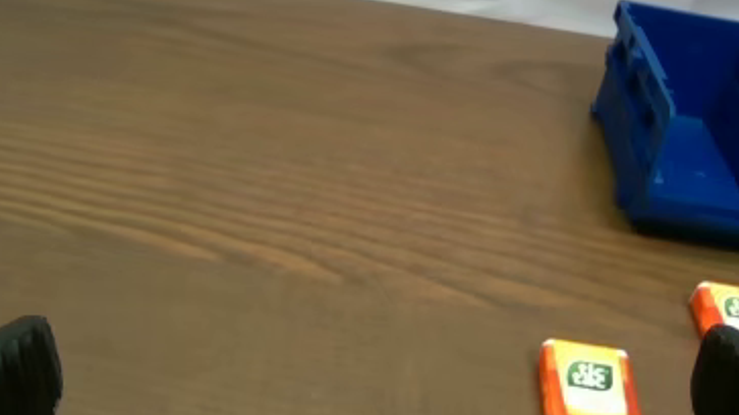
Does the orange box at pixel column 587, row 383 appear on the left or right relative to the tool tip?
Pretty sure it's right.
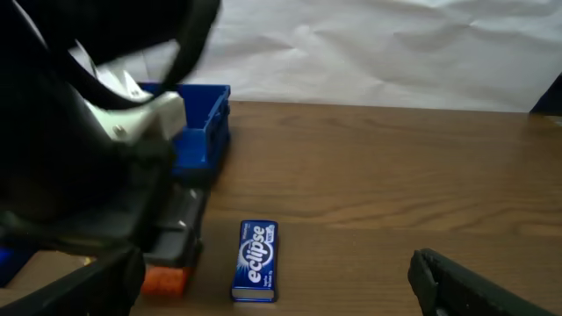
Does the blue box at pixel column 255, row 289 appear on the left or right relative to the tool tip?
Pretty sure it's left.
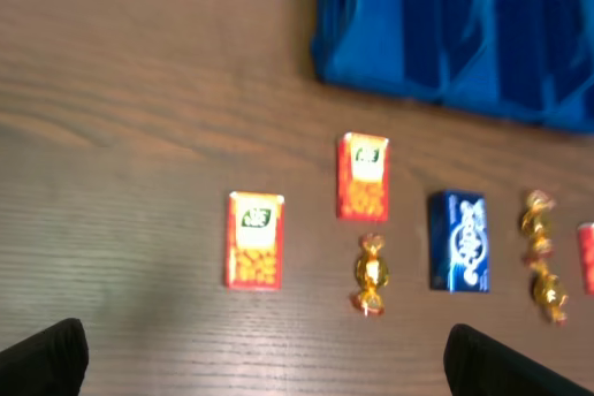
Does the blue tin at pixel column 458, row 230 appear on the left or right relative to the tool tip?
Pretty sure it's right.
